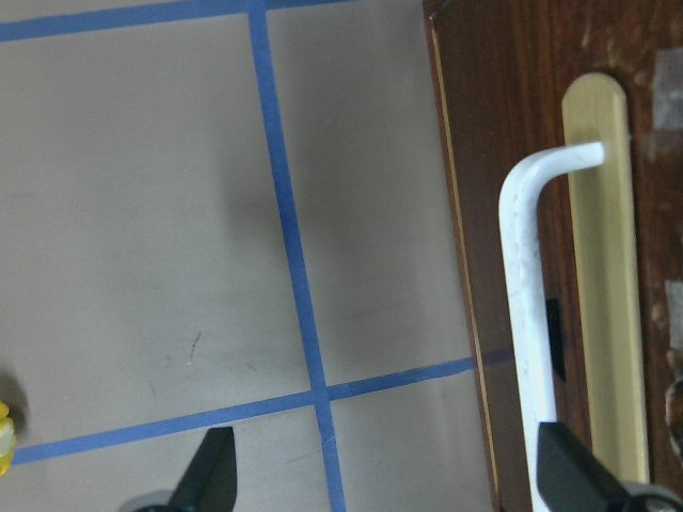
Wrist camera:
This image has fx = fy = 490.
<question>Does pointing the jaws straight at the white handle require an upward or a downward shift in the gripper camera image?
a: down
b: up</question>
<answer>b</answer>
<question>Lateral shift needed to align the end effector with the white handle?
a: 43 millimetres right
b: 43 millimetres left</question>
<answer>a</answer>
